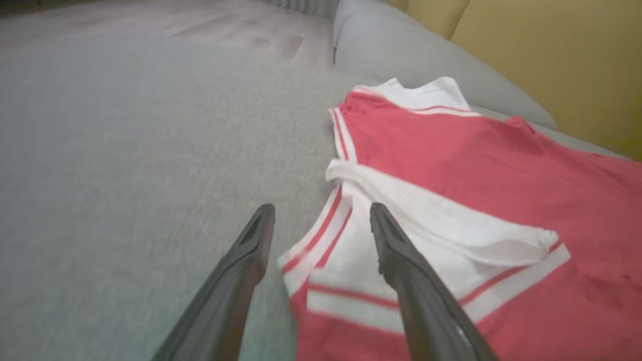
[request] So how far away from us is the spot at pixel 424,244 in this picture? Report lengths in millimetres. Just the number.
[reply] 140
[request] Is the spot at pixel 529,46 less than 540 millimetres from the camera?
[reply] no
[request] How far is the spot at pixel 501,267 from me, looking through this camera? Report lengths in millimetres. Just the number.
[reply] 137
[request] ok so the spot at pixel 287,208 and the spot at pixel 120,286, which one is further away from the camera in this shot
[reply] spot at pixel 287,208
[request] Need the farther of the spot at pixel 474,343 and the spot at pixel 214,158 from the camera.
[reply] spot at pixel 214,158
